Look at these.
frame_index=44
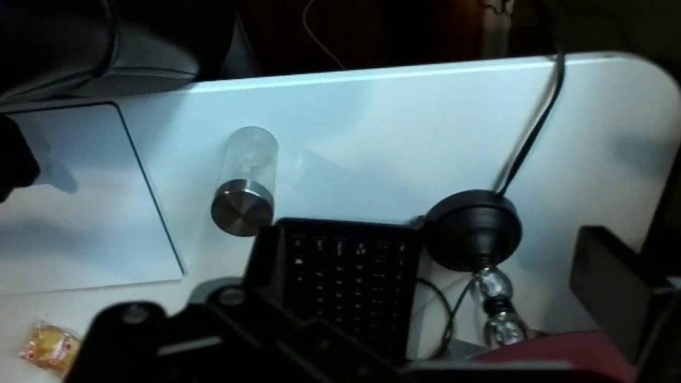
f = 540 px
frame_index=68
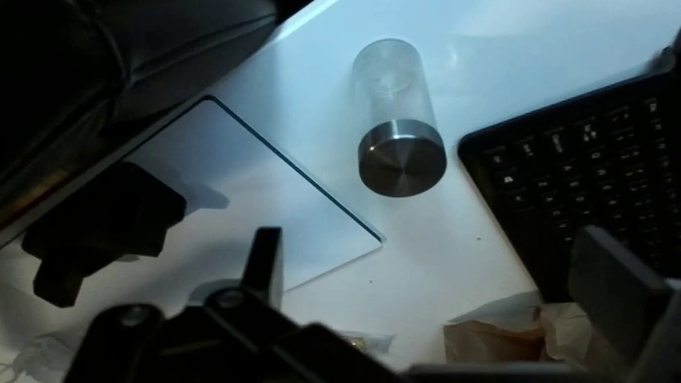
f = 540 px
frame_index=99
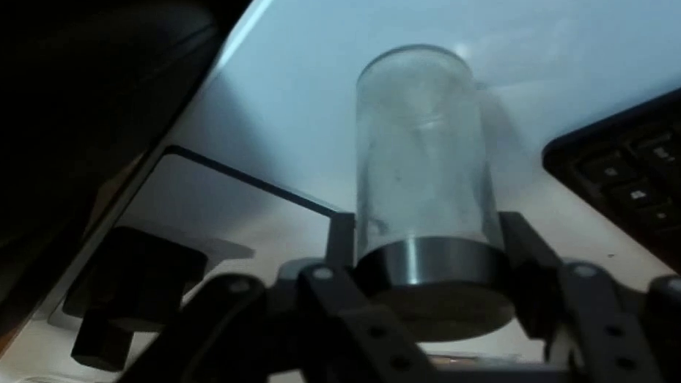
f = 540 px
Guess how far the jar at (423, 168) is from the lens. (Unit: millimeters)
156
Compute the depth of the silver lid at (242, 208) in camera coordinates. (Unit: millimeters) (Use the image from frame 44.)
376
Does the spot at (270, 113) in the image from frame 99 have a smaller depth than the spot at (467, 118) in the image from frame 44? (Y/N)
Y
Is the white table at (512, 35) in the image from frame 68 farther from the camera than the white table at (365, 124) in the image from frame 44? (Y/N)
N
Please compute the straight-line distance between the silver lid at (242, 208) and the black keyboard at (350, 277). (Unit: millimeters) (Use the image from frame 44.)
176
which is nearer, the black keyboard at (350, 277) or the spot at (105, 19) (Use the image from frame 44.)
spot at (105, 19)
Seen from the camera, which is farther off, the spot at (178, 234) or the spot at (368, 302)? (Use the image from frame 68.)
spot at (368, 302)
